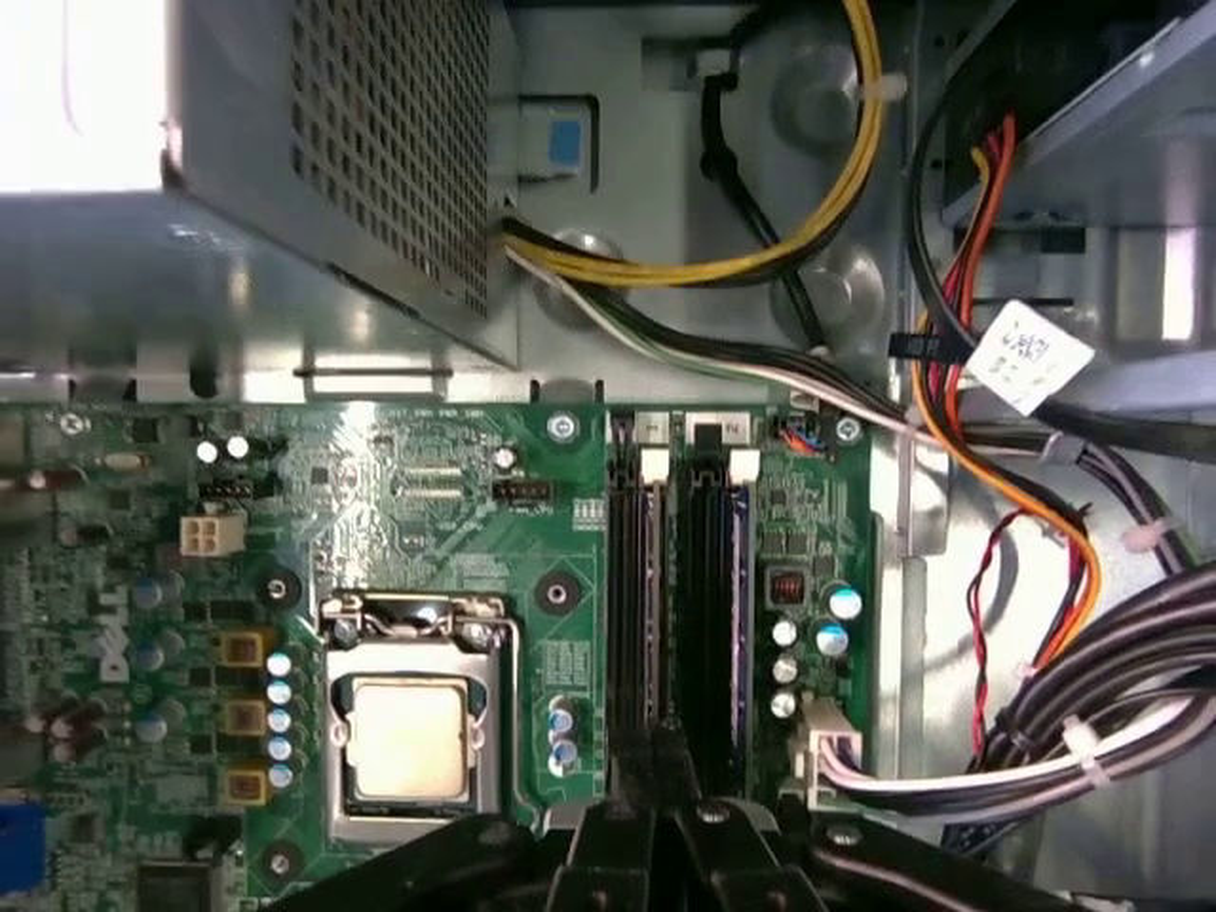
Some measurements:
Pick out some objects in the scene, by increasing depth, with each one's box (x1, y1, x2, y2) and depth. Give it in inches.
1. black cable bundle: [834, 562, 1216, 853], 5.0 in
2. red wire: [944, 114, 1016, 433], 5.7 in
3. yellow and black cable: [505, 0, 885, 287], 7.1 in
4. green motherboard: [0, 403, 874, 912], 7.7 in
5. black cable bundle: [701, 74, 826, 350], 7.8 in

